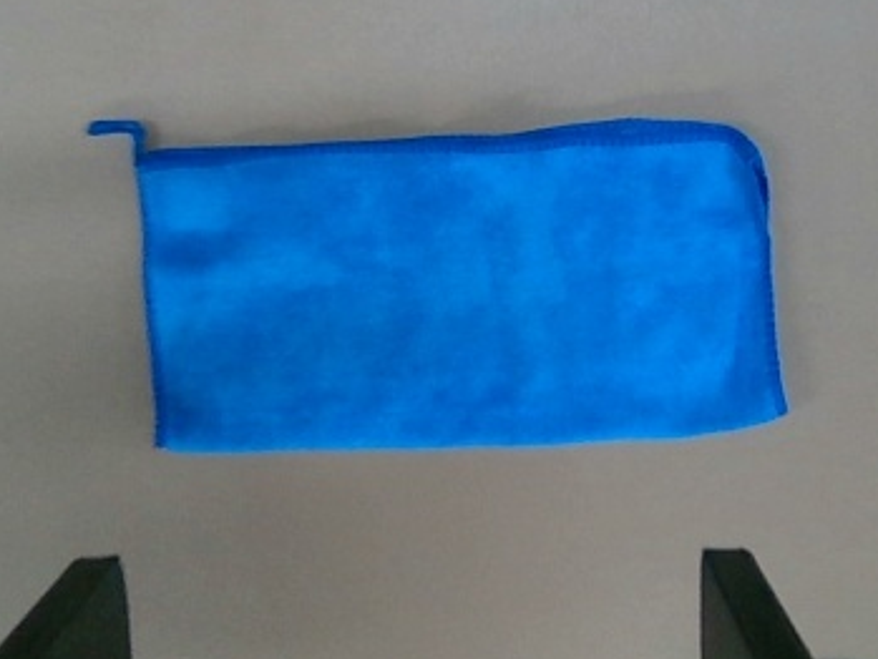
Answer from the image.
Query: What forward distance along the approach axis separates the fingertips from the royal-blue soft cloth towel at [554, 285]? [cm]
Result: 28.6 cm
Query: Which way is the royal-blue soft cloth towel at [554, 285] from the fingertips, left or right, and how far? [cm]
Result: 4.8 cm to the right
